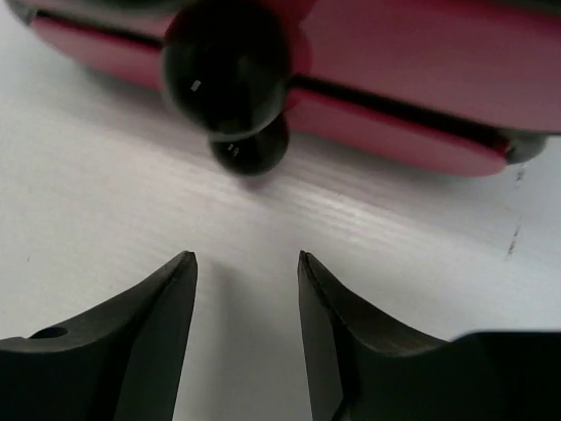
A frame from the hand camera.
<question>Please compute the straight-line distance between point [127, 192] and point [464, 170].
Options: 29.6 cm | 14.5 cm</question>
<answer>14.5 cm</answer>
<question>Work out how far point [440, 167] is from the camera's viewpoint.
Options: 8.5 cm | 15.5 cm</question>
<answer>15.5 cm</answer>
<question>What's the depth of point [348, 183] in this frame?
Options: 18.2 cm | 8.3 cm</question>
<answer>18.2 cm</answer>
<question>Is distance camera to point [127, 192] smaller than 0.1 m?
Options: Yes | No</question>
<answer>No</answer>
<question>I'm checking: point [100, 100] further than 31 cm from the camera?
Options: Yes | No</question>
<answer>No</answer>
